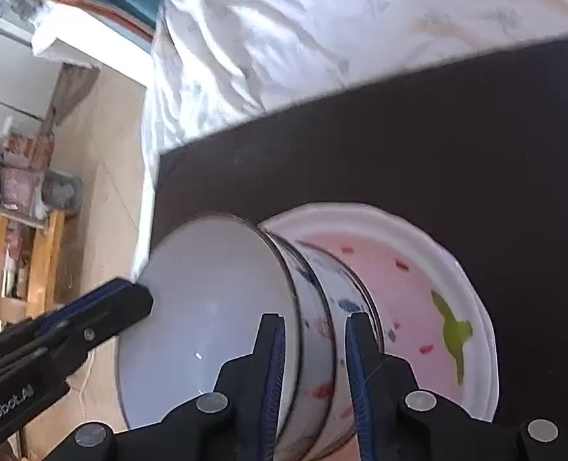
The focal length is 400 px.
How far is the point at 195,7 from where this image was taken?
46.1 centimetres

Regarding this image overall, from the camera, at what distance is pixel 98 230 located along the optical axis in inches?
55.28

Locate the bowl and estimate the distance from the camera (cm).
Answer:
[223,332], 15.9 cm

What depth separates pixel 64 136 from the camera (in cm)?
195.1

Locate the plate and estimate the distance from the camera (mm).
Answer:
[432,312], 200 mm

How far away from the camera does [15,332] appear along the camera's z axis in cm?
17.4

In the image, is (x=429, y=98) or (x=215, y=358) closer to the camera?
(x=215, y=358)

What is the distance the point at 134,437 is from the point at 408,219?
21.4cm

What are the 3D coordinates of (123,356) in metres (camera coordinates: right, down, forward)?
(-0.077, 0.059, 0.174)

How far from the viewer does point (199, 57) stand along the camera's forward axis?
0.427 meters

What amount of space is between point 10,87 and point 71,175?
1.046m

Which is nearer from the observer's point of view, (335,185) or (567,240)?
(567,240)

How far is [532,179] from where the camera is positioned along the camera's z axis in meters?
0.208

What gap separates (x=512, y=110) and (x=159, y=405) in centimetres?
26.4

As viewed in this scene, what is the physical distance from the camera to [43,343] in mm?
132

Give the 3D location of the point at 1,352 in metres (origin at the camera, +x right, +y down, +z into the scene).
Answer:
(-0.146, 0.062, 0.162)

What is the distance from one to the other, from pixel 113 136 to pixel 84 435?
1.658 m

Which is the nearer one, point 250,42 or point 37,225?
point 250,42

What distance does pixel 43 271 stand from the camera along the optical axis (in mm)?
1302
